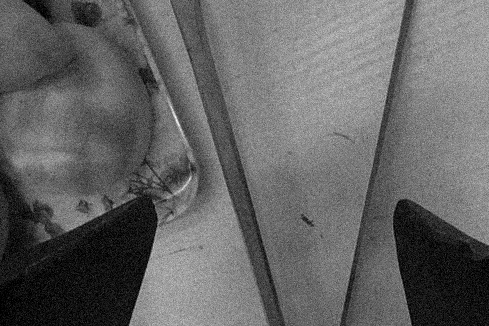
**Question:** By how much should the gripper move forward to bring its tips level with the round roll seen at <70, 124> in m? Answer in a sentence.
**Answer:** Measured along the approach axis, the fingertips are short of the round roll seen at <70, 124> by 0.049 metres.

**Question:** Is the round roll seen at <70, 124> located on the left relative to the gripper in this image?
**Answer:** yep

